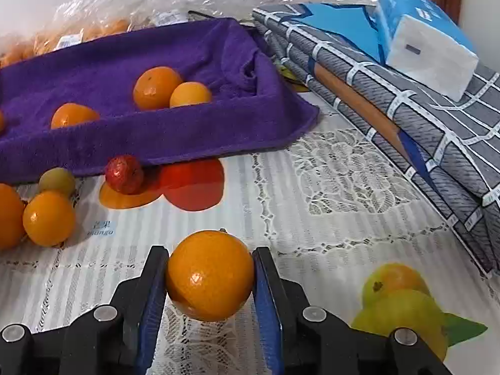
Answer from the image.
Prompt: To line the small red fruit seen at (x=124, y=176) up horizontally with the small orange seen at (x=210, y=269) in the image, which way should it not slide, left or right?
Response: Left

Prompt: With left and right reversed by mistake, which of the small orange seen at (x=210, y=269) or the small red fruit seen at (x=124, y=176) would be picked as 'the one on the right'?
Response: The small red fruit

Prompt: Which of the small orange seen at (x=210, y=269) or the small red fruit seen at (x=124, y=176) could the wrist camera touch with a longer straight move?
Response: The small red fruit

